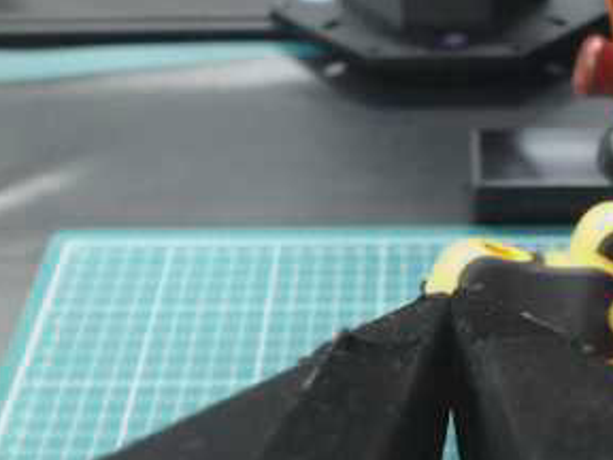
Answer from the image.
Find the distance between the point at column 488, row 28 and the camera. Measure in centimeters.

Approximately 64.8 cm.

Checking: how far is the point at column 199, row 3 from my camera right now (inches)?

Looks like 30.0 in.

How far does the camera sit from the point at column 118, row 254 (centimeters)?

It's roughly 57.1 cm from the lens.

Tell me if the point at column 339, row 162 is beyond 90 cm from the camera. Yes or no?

No

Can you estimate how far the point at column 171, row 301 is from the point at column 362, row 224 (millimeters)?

I'd say 88 mm.

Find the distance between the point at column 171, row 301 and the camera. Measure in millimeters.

Around 543 mm.

